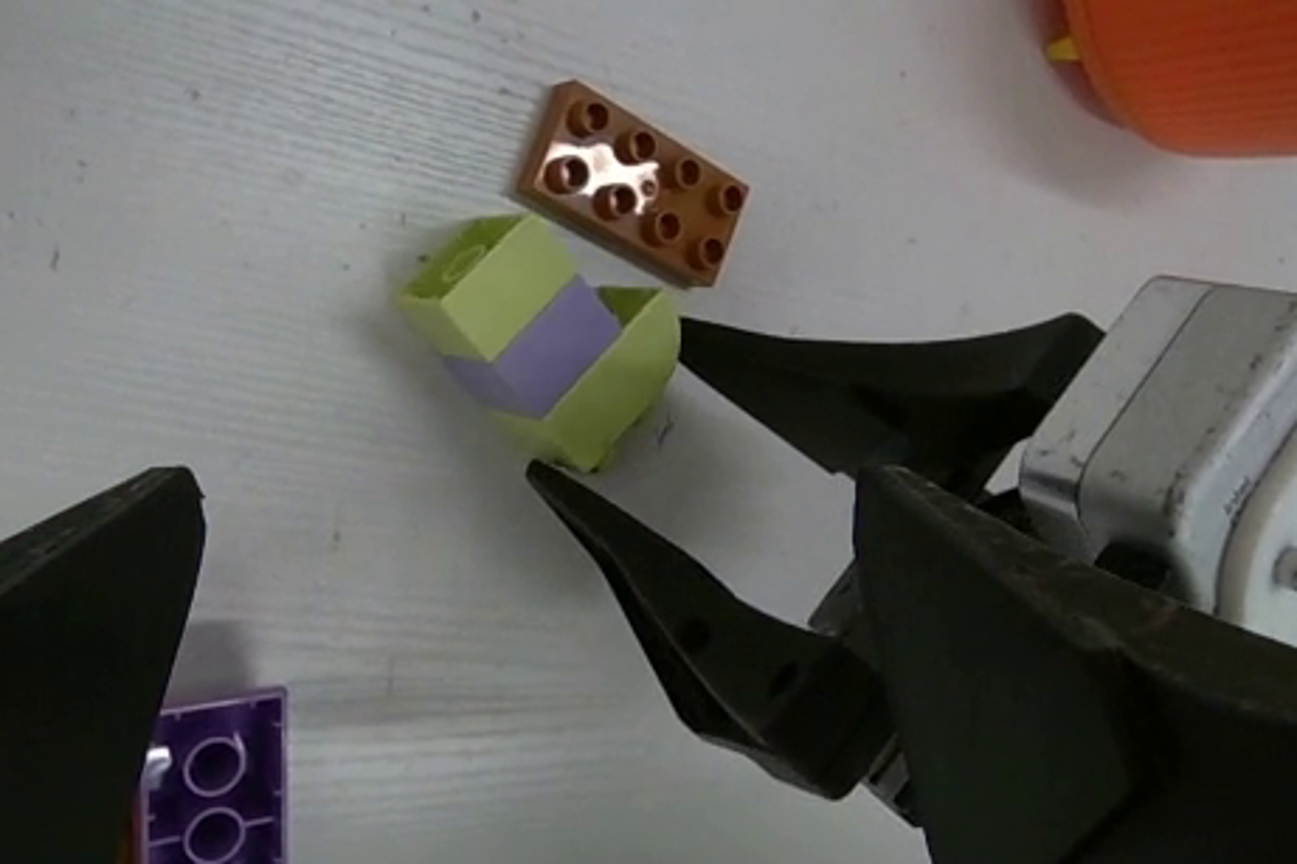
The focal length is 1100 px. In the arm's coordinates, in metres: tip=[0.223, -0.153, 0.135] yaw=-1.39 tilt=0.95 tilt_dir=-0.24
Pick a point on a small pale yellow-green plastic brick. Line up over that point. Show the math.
Small pale yellow-green plastic brick: pixel (493, 277)
Going straight down, the gripper lands at: (272, 416)
Gap right in the image ≈ 0.045 m
Gap up in the image ≈ 0.033 m
Image right, in the arm's axes = (cos(yaw), sin(yaw)) = (cos(-1.39), sin(-1.39)) = (0.180, -0.984)
Image up, in the arm's axes = (-sin(yaw), cos(yaw)) = (0.984, 0.180)
Move = gap right × image right + gap up × image up = 0.045 × (0.180, -0.984) + 0.033 × (0.984, 0.180) = (0.041, -0.038) m
New position = tip + move = (0.223, -0.153) + (0.041, -0.038) = (0.264, -0.191) m
Distance to move = √(0.041² + (-0.038)²) = 0.056 m
Already lined up (within 0.02 m)? 0.056 ≥ 0.02, so no
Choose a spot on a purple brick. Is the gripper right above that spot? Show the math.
Purple brick: pixel (212, 783)
Going straight down, the gripper lands at: (272, 416)
Gap right in the image ≈ -0.019 m
Gap up in the image ≈ -0.079 m
Image right, in the arm's axes = (cos(yaw), sin(yaw)) = (cos(-1.39), sin(-1.39)) = (0.180, -0.984)
Image up, in the arm's axes = (-sin(yaw), cos(yaw)) = (0.984, 0.180)
Move = gap right × image right + gap up × image up = -0.019 × (0.180, -0.984) + (-0.079) × (0.984, 0.180) = (-0.081, 0.004) m
New position = tip + move = (0.223, -0.153) + (-0.081, 0.004) = (0.142, -0.149) m
Distance to move = √((-0.081)² + 0.004²) = 0.081 m
Lined up (within 0.02 m)? 0.081 ≥ 0.02, so no
